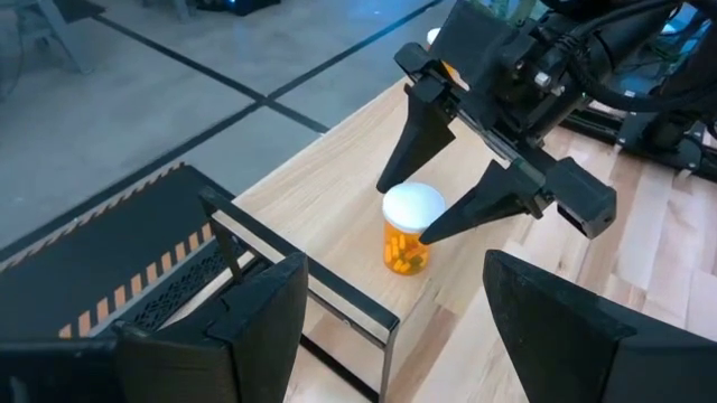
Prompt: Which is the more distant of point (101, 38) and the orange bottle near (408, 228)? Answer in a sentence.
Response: Checking point (101, 38) against the orange bottle near (408, 228), the farther from the camera turns out to be point (101, 38).

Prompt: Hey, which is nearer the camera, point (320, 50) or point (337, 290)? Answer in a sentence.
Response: In this photo, of point (320, 50) and point (337, 290), the one closer to the camera is point (337, 290).

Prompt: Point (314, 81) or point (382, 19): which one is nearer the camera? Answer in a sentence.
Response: Between point (382, 19) and point (314, 81), the nearer to the camera turns out to be point (314, 81).

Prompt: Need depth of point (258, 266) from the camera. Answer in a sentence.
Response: Along the camera's viewing axis, point (258, 266) is 1.5 feet out.

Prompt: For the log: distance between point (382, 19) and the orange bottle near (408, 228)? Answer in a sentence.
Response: The Euclidean distance from point (382, 19) to the orange bottle near (408, 228) measures 10.7 feet.

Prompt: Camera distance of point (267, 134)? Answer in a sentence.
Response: The picture puts point (267, 134) at a depth of 6.6 feet.

